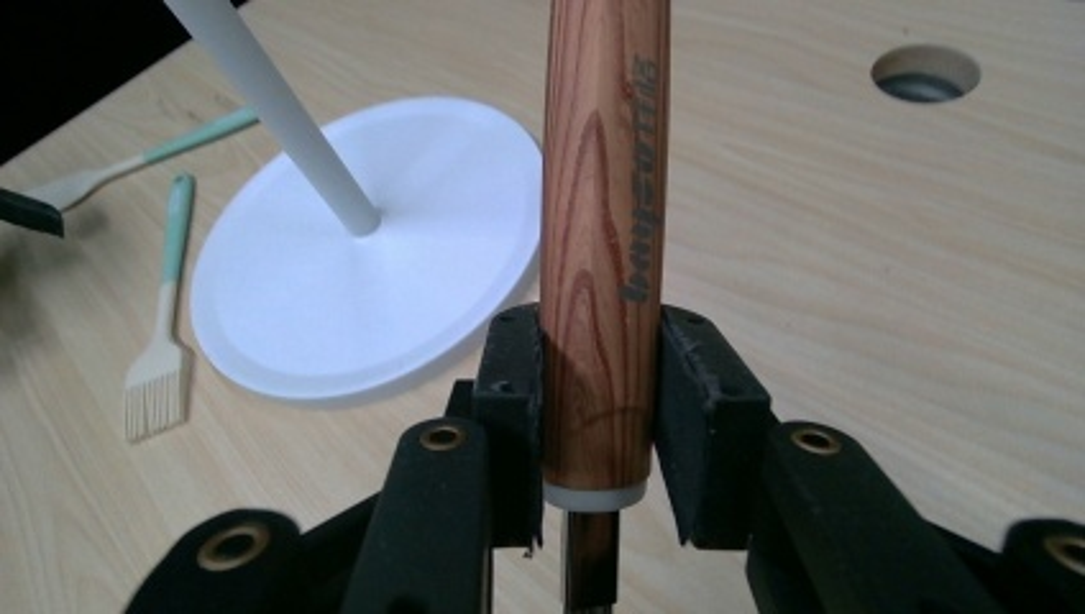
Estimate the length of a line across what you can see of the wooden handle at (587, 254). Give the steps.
Real size: about 2.0 cm
Opposite edges: (540, 253), (661, 257)
Size in pixels = sqrt((661 - 540)^2 + (257 - 253)^2) = 121 px
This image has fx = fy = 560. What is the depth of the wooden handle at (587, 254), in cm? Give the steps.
Depth = focal length * real size / size in pixels = 560 * 2.0 / 121 = 9.3 cm
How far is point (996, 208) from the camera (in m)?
0.232
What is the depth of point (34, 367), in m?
0.316
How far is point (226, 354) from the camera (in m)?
0.273
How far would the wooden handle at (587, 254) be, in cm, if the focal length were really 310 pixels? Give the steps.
Depth = focal length * real size / size in pixels = 310 * 2.0 / 121 = 5.1 cm
